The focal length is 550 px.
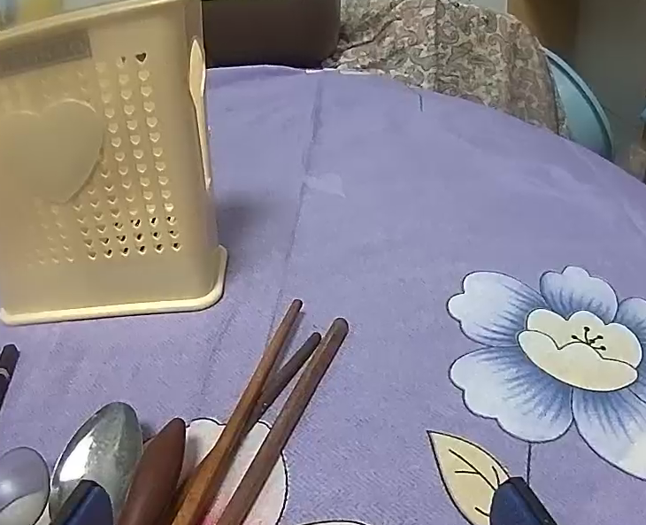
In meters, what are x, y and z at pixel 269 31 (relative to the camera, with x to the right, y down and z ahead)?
(-0.076, -0.350, 0.766)

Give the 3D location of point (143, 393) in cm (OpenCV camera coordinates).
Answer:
(-7.9, 5.6, 22.5)

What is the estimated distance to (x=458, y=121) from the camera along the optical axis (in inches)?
20.14

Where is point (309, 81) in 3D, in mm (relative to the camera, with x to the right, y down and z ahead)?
(-15, -217, 625)

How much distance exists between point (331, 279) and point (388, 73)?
2.009 ft

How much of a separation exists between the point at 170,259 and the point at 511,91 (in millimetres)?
760

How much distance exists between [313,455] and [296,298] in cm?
8.9

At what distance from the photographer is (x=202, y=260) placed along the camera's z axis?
0.269m

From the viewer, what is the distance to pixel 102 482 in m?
0.167

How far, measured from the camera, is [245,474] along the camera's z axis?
0.183 metres

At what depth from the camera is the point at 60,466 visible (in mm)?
171

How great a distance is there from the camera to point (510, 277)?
0.291 meters

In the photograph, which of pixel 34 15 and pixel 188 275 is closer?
pixel 188 275

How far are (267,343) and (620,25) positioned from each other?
119.1 centimetres

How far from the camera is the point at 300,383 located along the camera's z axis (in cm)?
22.1

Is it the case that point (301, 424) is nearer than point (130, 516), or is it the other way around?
point (130, 516)

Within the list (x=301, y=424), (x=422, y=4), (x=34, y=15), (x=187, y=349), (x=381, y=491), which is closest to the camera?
(x=381, y=491)

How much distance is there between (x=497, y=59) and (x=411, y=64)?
6.00 inches

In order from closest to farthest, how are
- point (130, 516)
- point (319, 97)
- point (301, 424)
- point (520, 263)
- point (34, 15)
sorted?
point (130, 516), point (301, 424), point (520, 263), point (319, 97), point (34, 15)

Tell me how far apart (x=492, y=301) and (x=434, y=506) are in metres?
0.129

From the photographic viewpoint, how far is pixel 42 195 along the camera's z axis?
9.16 inches

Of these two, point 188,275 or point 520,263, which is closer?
point 188,275

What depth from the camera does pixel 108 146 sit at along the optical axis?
0.224 metres
